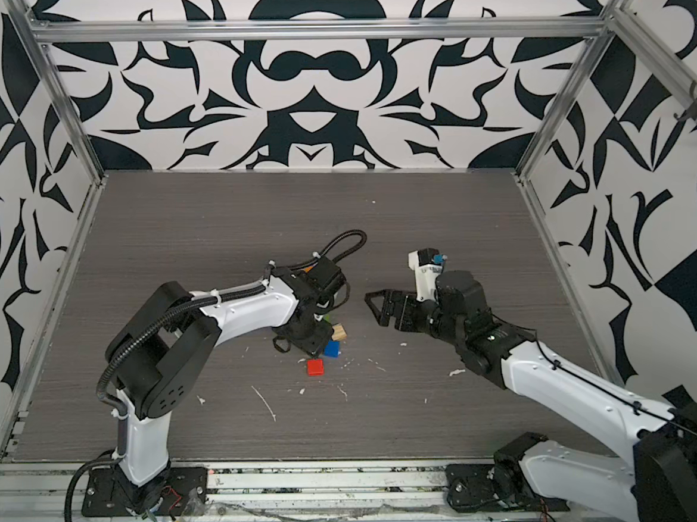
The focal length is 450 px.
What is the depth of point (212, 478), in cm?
77.2
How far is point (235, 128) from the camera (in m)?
1.171
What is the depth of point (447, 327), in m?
0.707
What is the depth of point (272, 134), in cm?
117.9
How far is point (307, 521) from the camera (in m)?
0.725
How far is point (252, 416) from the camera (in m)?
0.837
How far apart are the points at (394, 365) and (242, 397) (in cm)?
30.4
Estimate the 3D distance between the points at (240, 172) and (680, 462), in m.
1.062
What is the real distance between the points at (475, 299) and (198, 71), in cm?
78.0
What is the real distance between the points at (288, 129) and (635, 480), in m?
0.941
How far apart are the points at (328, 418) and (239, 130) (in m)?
0.722
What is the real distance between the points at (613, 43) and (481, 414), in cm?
81.2
